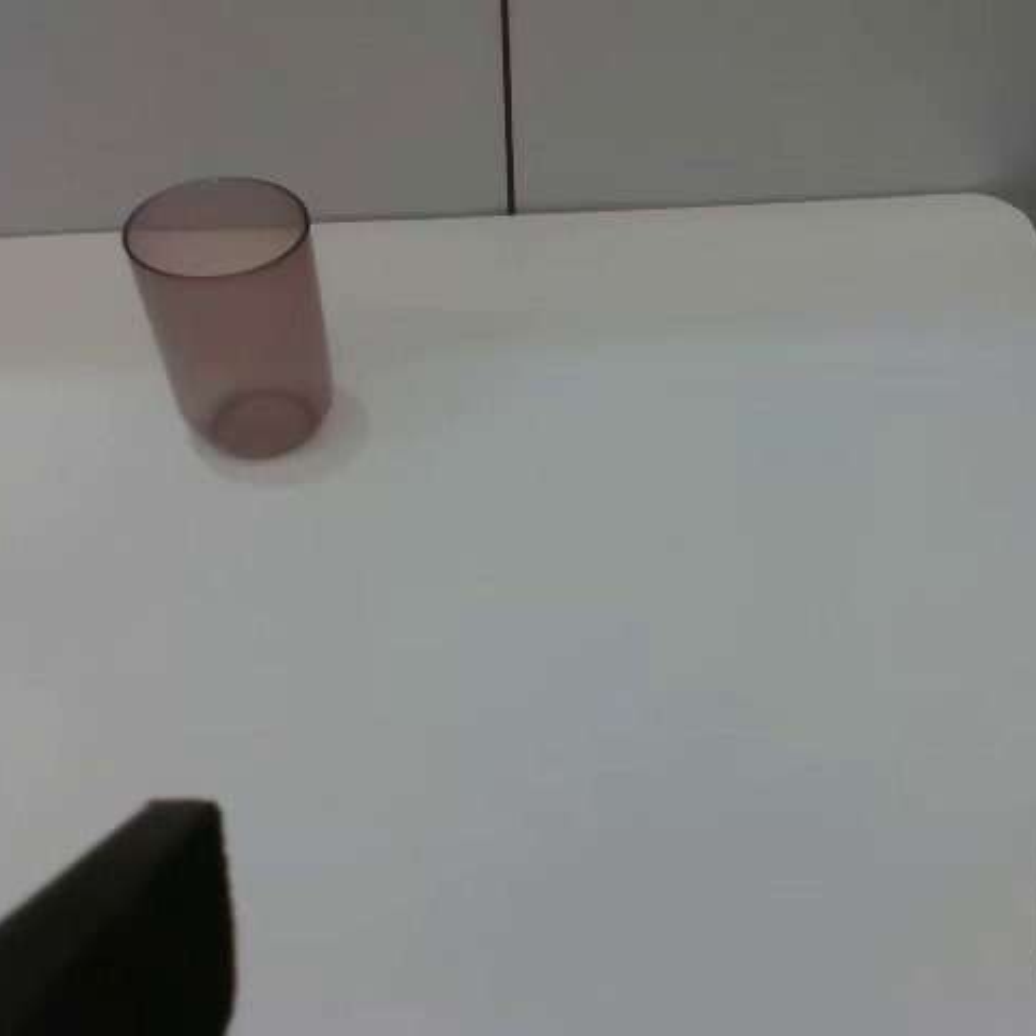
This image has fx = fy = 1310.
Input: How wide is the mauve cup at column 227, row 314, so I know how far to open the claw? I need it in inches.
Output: About 2.6 inches.
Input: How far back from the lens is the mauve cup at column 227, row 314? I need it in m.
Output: About 0.506 meters.
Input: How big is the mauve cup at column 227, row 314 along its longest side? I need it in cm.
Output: About 11.5 centimeters.
